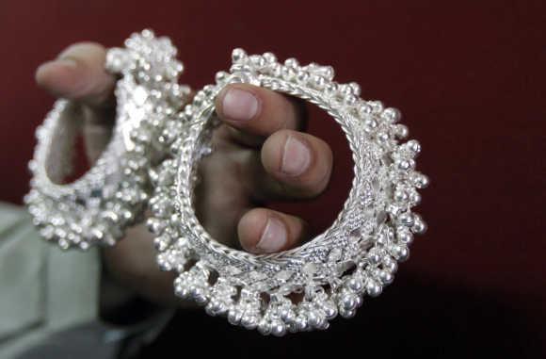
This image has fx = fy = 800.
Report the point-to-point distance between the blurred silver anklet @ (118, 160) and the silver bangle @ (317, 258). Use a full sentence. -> The distance of the blurred silver anklet @ (118, 160) from the silver bangle @ (317, 258) is about 9.5 centimetres.
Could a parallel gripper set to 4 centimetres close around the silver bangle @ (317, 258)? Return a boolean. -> false
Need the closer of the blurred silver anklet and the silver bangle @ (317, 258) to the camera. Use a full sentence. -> In this photo, of the blurred silver anklet and the silver bangle @ (317, 258), the one closer to the camera is the silver bangle.
